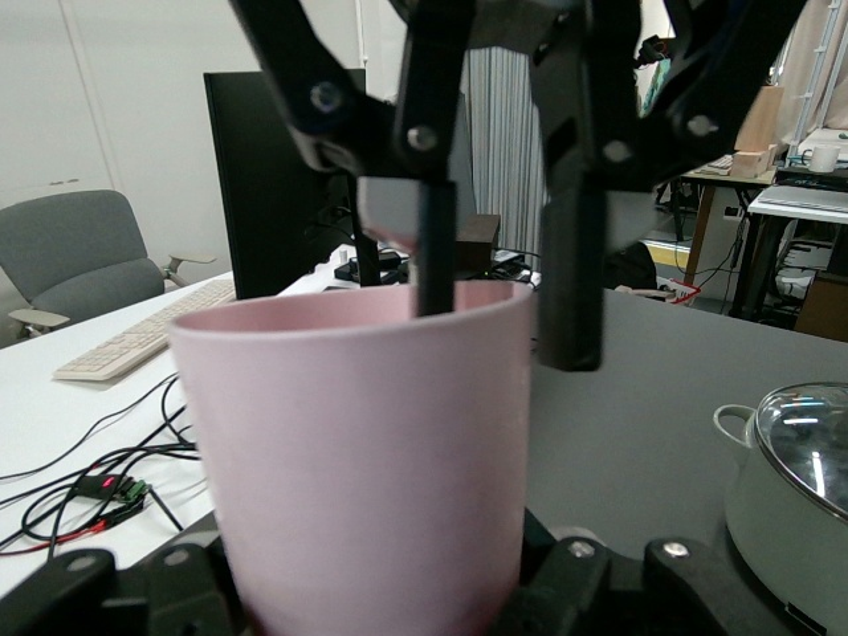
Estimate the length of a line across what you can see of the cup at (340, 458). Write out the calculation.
True span ≈ 7.1 cm
Endpoints: (203, 458), (525, 458)
Span in pixels = 525 - 203 = 322 px
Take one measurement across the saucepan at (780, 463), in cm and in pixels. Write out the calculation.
True span ≈ 19.4 cm
Endpoints: (780, 390), (780, 598)
Span in pixels = 598 - 390 = 208 px
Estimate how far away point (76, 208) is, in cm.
164.0
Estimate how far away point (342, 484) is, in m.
0.097
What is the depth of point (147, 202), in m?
2.161
